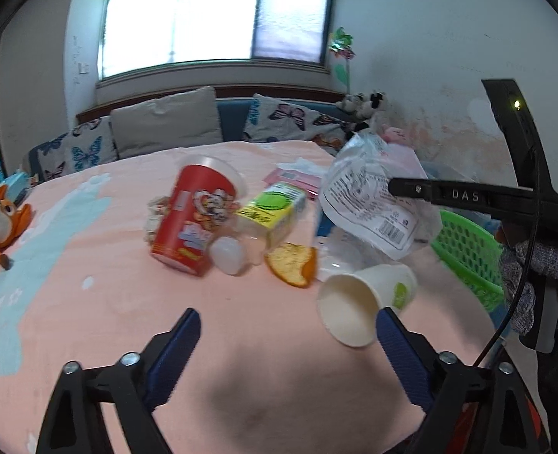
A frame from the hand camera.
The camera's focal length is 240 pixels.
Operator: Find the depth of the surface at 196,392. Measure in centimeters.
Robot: 14.6 cm.
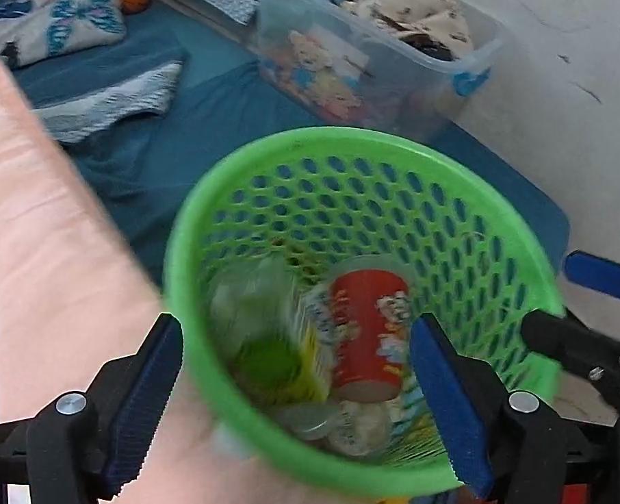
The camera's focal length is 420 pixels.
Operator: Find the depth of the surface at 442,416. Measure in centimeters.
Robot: 9.2 cm.
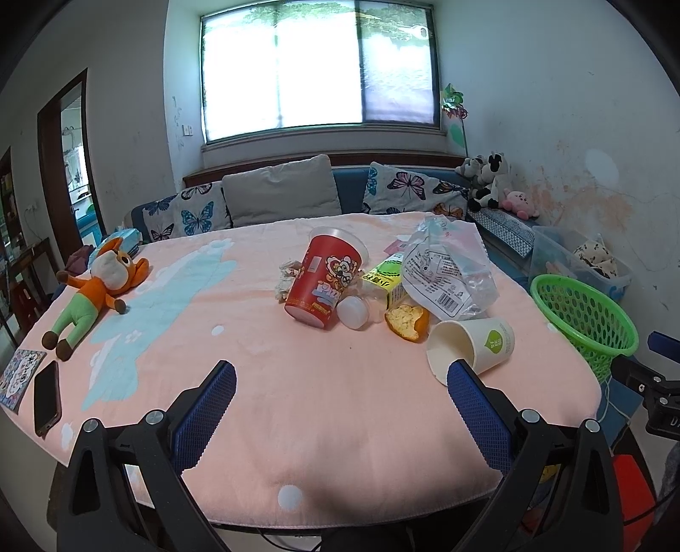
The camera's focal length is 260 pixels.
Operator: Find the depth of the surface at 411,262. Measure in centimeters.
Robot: 32.1 cm.
